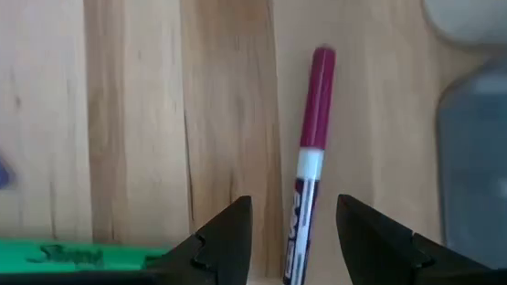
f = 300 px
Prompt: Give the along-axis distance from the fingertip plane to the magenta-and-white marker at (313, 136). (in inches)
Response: 1.3

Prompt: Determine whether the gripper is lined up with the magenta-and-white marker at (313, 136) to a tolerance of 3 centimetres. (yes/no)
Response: Yes.

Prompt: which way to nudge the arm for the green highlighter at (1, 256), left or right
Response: left

